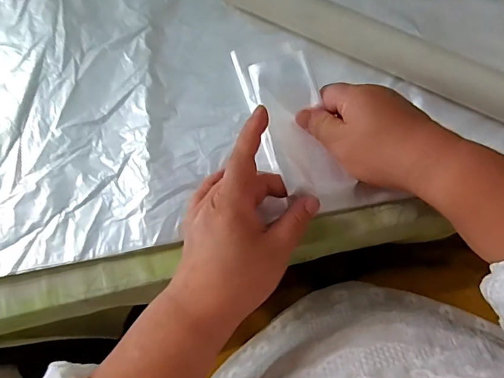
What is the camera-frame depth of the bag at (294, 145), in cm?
35.9
